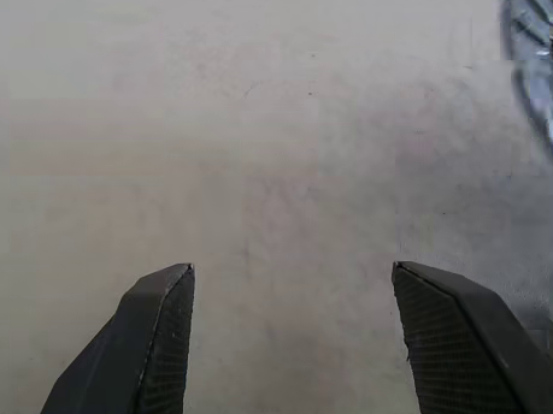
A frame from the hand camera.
Operator: For this image, determine the depth of the surface at (x=495, y=185).
Robot: 8.1 in
Operator: Find out if the surface at (x=360, y=254) is farther than 10 in from the camera
(Y/N)
Robot: N
Operator: Find which of the surface at (x=290, y=189) and the surface at (x=125, y=343) lies farther from the camera.
Robot: the surface at (x=290, y=189)
Operator: Camera-to-surface at (x=236, y=143) range?
Robot: 7.4 in
